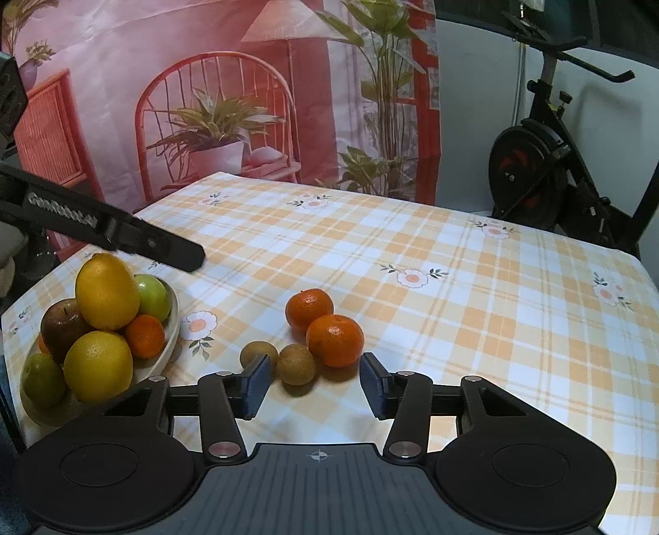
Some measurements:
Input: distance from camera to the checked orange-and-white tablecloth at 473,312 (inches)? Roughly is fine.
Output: It's roughly 10 in from the lens.
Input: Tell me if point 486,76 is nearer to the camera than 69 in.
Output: yes
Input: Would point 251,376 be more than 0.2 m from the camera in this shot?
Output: no
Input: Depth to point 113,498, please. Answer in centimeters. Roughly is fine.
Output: 4 cm or so.
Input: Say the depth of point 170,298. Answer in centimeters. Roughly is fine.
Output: 26 cm from the camera.
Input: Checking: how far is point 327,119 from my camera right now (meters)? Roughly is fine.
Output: 0.75 m, roughly.
